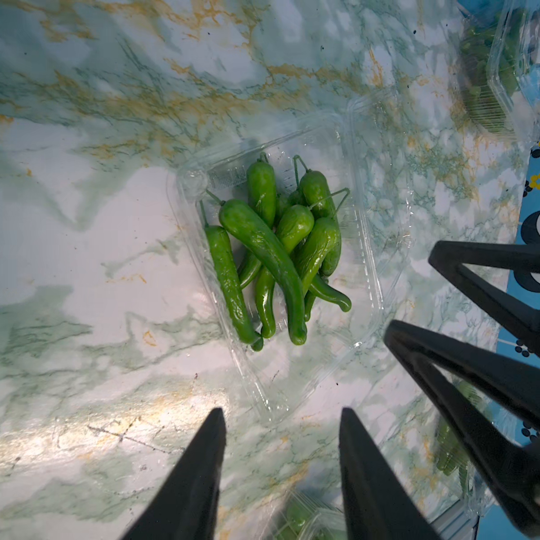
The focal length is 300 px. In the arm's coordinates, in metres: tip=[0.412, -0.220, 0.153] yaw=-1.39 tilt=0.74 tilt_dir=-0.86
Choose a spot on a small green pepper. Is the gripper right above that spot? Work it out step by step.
Small green pepper: pixel (245, 226)
Going straight down, the gripper lands at: (147, 315)
Error right in the picture ≈ 0.055 m
Error up in the picture ≈ 0.055 m
Picture right, in the arm's axes = (cos(yaw), sin(yaw)) = (cos(-1.39), sin(-1.39)) = (0.180, -0.984)
Picture up, in the arm's axes = (-sin(yaw), cos(yaw)) = (0.984, 0.180)
Move = error right × picture right + error up × picture up = 0.055 × (0.180, -0.984) + 0.055 × (0.984, 0.180) = (0.064, -0.044) m
Target = tip + move = (0.412, -0.220) + (0.064, -0.044) = (0.476, -0.264) m
Length of the move = √(0.064² + (-0.044)²) = 0.078 m
Lined up (within 0.02 m)? 0.078 ≥ 0.02, so no
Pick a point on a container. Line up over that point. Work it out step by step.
Container: pixel (347, 145)
Going straight down, the gripper lands at: (147, 315)
Error right in the picture ≈ 0.191 m
Error up in the picture ≈ 0.126 m
Picture right, in the arm's axes = (cos(yaw), sin(yaw)) = (cos(-1.39), sin(-1.39)) = (0.180, -0.984)
Picture up, in the arm's axes = (-sin(yaw), cos(yaw)) = (0.984, 0.180)
Move = error right × picture right + error up × picture up = 0.191 × (0.180, -0.984) + 0.126 × (0.984, 0.180) = (0.158, -0.165) m
Target = tip + move = (0.412, -0.220) + (0.158, -0.165) = (0.570, -0.385) m
Length of the move = √(0.158² + (-0.165)²) = 0.228 m
Already lined up (within 0.02 m)? 0.228 ≥ 0.02, so no
